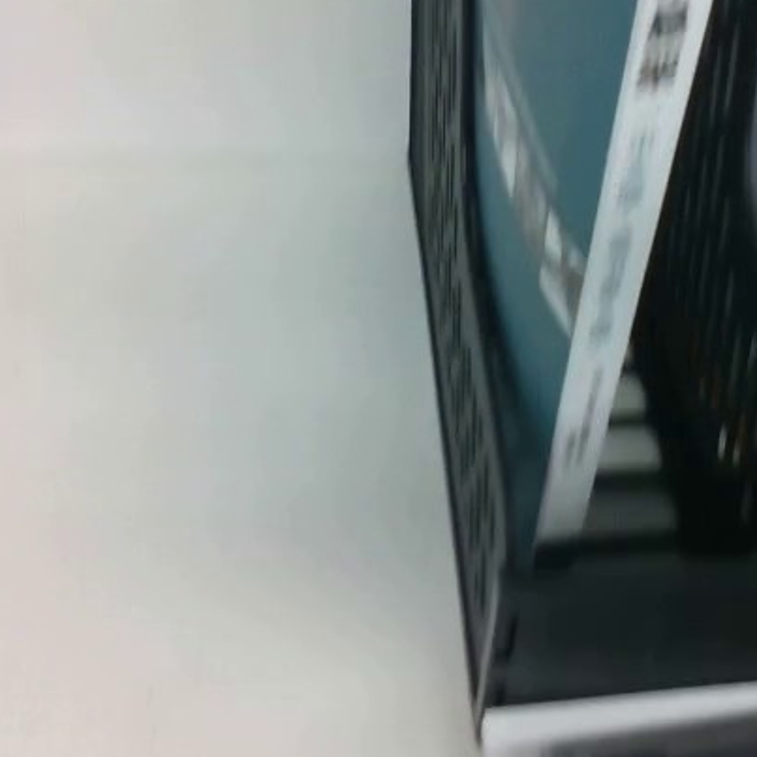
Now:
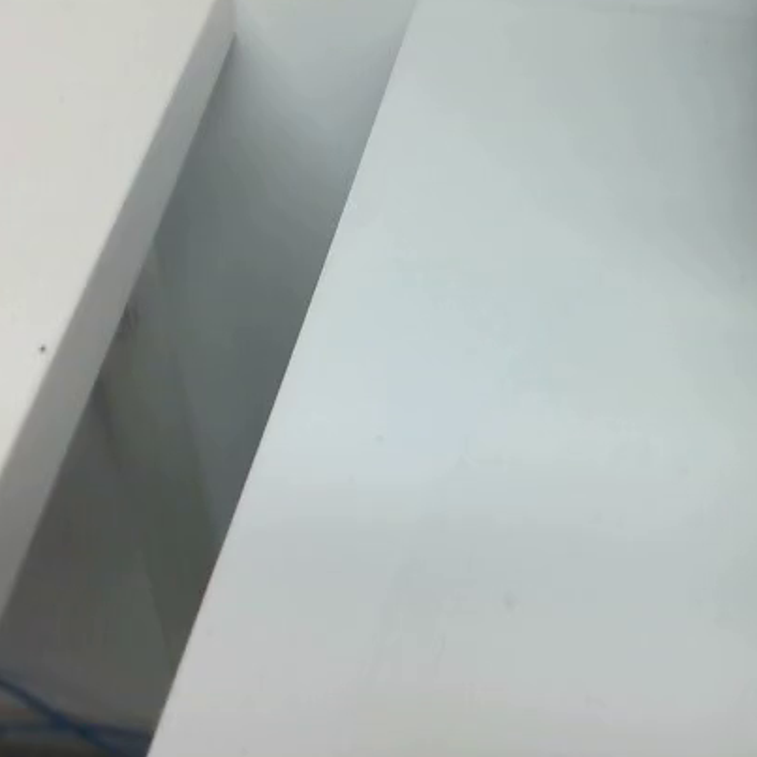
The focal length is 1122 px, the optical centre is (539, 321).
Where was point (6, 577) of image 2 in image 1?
out of view
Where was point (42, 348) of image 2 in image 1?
out of view
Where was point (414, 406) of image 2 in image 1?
out of view
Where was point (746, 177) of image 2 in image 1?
[392, 451]
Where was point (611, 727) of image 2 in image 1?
out of view
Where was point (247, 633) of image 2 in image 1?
out of view
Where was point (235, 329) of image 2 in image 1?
out of view
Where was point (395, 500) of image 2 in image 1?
out of view
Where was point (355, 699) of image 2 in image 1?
out of view
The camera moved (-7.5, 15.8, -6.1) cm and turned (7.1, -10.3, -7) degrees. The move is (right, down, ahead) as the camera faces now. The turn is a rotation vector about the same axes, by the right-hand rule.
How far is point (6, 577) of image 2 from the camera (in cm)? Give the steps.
Match in image 1: out of view, so can't triangulate
Depth ≈ 33.7 cm
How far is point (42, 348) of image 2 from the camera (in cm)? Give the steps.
Match in image 1: out of view, so can't triangulate
Depth ≈ 37.9 cm
